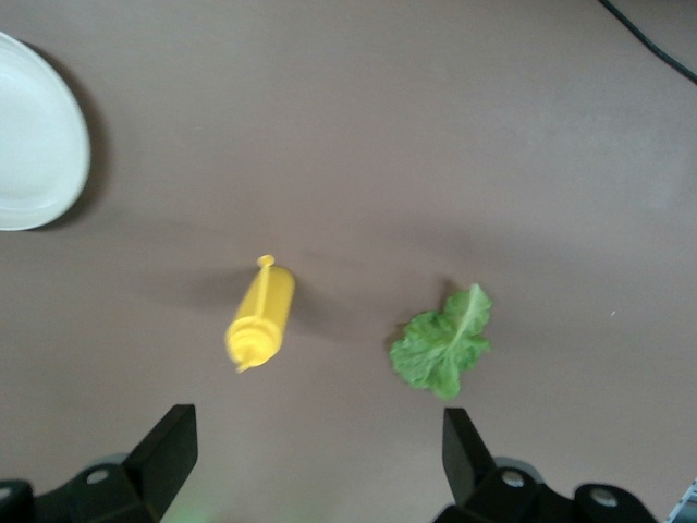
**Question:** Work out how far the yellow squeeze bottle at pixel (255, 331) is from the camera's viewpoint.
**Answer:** 37.0 cm

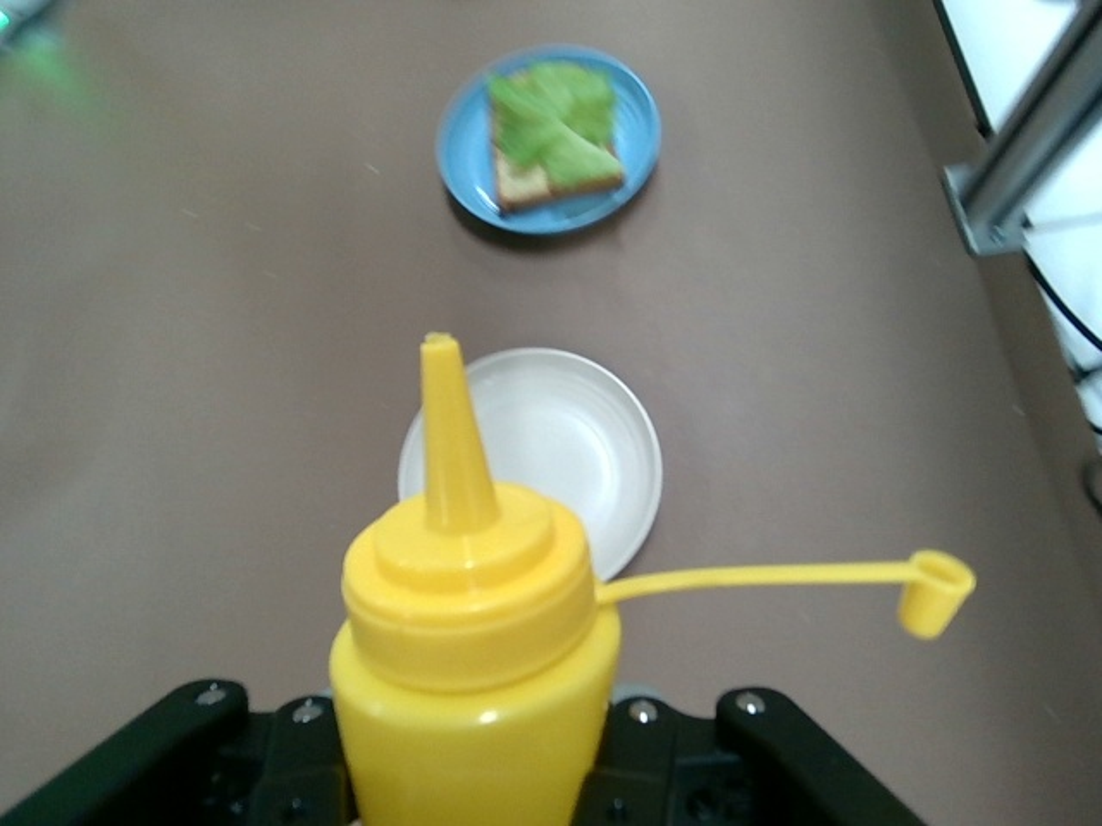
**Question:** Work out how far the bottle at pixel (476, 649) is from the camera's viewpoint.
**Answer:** 9.0 cm

